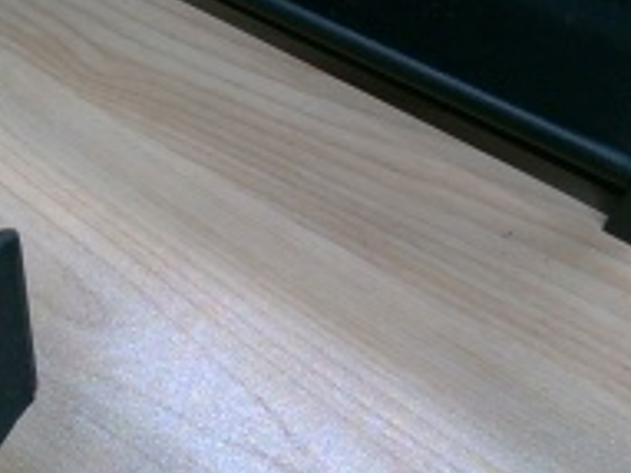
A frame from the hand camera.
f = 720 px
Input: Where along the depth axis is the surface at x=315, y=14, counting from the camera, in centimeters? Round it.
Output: 28 cm
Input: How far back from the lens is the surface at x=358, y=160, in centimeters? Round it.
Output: 24 cm
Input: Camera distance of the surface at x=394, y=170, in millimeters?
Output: 245 mm
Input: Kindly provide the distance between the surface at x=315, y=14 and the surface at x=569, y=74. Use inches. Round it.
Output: 4 in
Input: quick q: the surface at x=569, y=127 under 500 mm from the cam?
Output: Yes
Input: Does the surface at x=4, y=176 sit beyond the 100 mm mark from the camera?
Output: Yes
